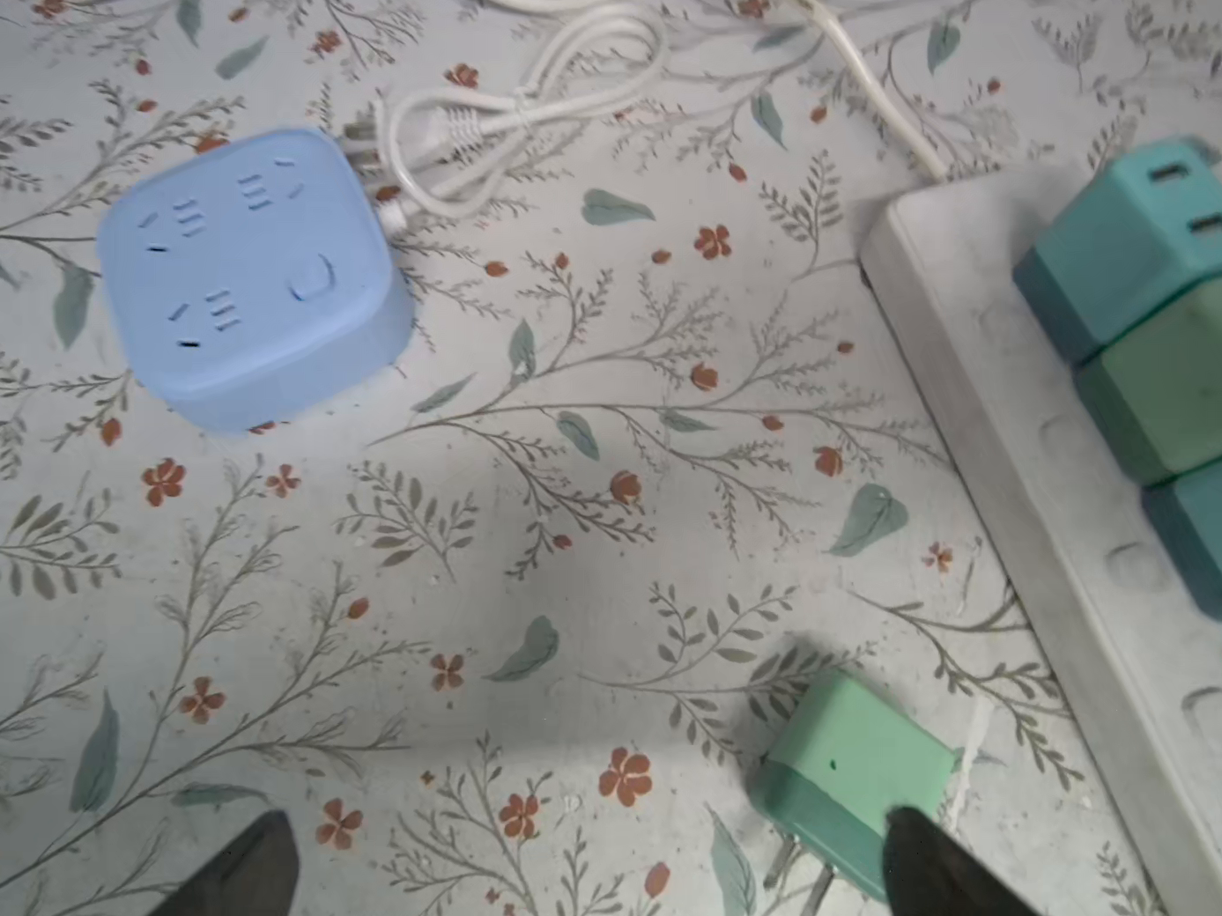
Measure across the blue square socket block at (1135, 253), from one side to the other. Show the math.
Real size ~ 3.9 cm
Edges: (1091, 183), (1166, 302)
Size in the image = sqrt((1166 - 1091)**2 + (302 - 183)**2) = 141 px
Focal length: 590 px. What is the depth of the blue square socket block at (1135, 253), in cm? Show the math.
Distance from the camera = focal length * real size / size in the image = 590 * 3.9 / 141 = 16.3 cm
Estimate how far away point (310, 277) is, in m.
0.213
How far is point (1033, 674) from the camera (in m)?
0.202
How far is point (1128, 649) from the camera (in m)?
0.175
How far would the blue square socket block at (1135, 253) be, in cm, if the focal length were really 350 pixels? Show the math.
Distance from the camera = focal length * real size / size in the image = 350 * 3.9 / 141 = 9.7 cm
